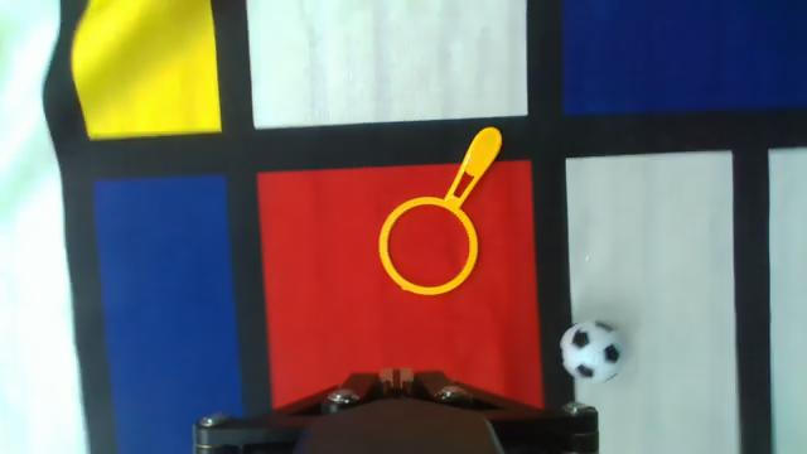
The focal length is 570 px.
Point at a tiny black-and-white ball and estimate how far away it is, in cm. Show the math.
Location: (589, 341)
Edge pixels: (563, 352), (622, 352)
Span in pixels = 622 − 563 = 59 px
Actual span ≈ 3.4 cm
Depth = focal length × actual span / span in pixels = 570 × 3.4 / 59 = 32.8 cm
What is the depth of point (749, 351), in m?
0.349
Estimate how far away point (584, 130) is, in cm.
35.1
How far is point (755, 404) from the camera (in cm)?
34.9
